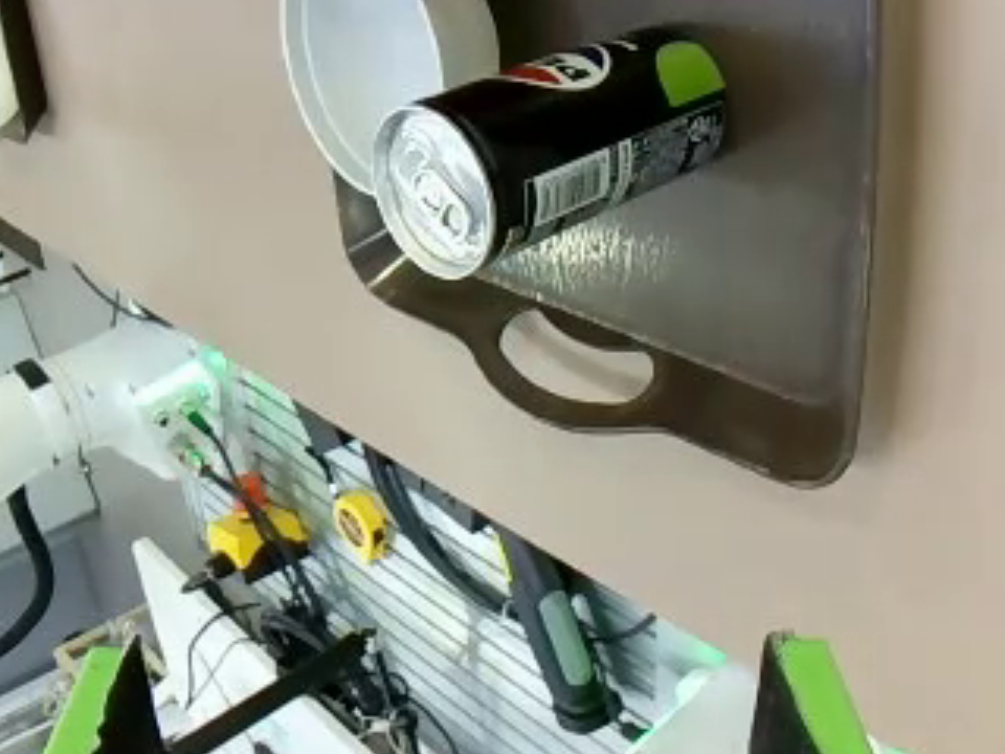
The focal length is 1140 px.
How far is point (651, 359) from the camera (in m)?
0.444
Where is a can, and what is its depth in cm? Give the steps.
Position in the image: (510, 158)
Opposite edges: (514, 67), (586, 218)
Size in the image = sqrt((586 - 514)^2 + (218 - 67)^2) = 167 px
Actual size: about 4.9 cm
Depth = focal length * actual size / size in the image = 1140 * 4.9 / 167 = 33.4 cm
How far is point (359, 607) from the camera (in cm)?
114.0
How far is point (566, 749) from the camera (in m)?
0.906
